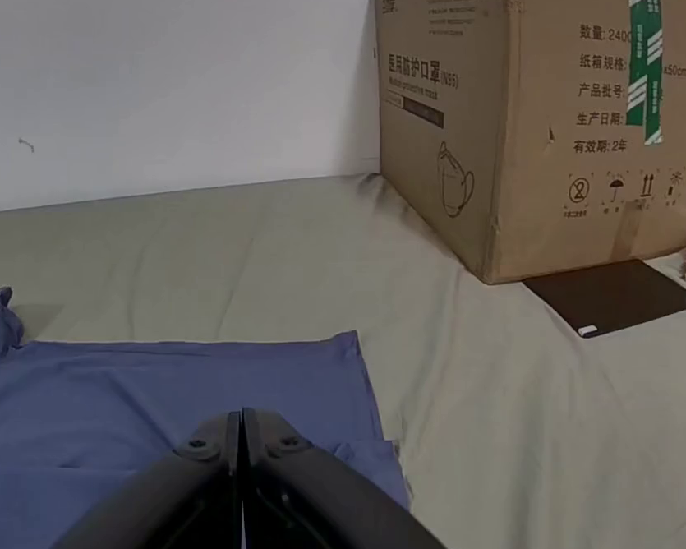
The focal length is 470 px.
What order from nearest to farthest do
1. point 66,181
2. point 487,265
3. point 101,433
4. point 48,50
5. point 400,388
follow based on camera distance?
1. point 101,433
2. point 400,388
3. point 487,265
4. point 48,50
5. point 66,181

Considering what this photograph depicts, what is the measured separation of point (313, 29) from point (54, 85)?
2.182ft

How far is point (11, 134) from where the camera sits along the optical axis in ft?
3.110

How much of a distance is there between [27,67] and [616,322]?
1324 mm

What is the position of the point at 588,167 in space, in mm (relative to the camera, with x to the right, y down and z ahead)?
(385, -150, 655)

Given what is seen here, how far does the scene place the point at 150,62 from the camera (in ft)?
3.164

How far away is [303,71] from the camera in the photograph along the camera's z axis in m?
1.070

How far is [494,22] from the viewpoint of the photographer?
0.561 meters

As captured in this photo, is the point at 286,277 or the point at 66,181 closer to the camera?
the point at 286,277

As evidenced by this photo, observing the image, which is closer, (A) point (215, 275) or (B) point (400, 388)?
(B) point (400, 388)

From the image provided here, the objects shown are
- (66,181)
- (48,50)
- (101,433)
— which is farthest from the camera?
(66,181)

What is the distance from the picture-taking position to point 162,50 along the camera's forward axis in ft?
3.142

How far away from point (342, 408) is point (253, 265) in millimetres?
351

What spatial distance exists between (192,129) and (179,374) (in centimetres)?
75.1

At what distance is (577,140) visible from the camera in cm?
62.9

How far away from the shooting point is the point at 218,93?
104.3cm

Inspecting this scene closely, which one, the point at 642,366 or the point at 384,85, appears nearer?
the point at 642,366

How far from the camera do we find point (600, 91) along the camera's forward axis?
1.967 feet

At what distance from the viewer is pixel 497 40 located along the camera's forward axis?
56.9cm

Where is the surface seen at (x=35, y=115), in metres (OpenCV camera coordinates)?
(-0.764, -0.390, 0.945)

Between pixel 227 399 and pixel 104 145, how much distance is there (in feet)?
2.790

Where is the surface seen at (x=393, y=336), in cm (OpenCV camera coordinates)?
(6.5, 8.0, 60.0)

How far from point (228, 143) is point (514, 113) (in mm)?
742
